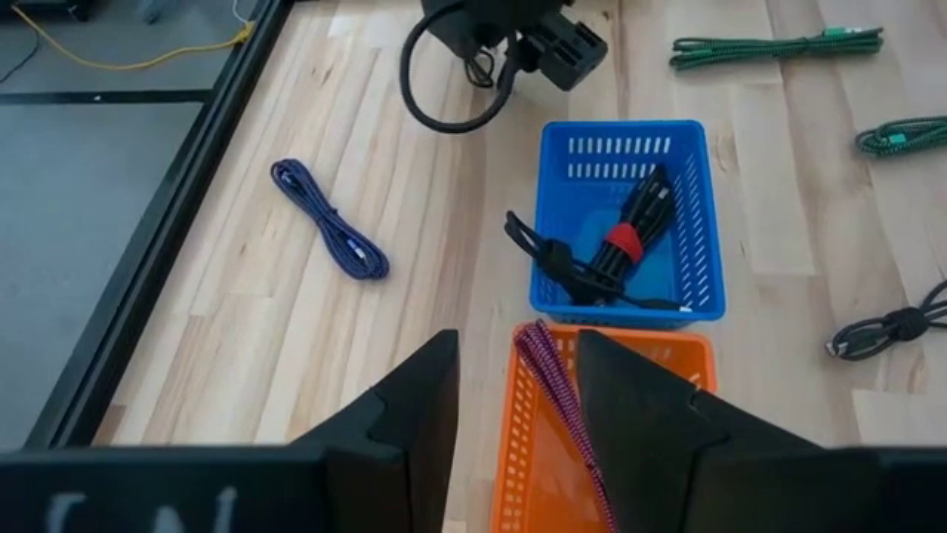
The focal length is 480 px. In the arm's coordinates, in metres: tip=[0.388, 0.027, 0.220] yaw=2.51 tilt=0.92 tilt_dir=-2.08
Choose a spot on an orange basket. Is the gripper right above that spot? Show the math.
Orange basket: at (539, 462)
Going straight down, the gripper lands at: (552, 491)
Offset right in the image ≈ -0.006 m
Offset up in the image ≈ 0.017 m
Image right, in the arm's axes = (cos(yaw), sin(yaw)) = (cos(2.51), sin(2.51)) = (-0.807, 0.590)
Image up, in the arm's axes = (-sin(yaw), cos(yaw)) = (-0.590, -0.807)
Move = offset right * image right + offset up * image up = -0.006 * (-0.807, 0.590) + 0.017 * (-0.590, -0.807) = (-0.005, -0.017) m
Goal = tip + move = (0.388, 0.027) + (-0.005, -0.017) = (0.383, 0.010) m
Length of the move = sqrt((-0.005)^2 + (-0.017)^2) = 0.018 m
Lined up (within 0.02 m)? 0.018 < 0.02, so yes
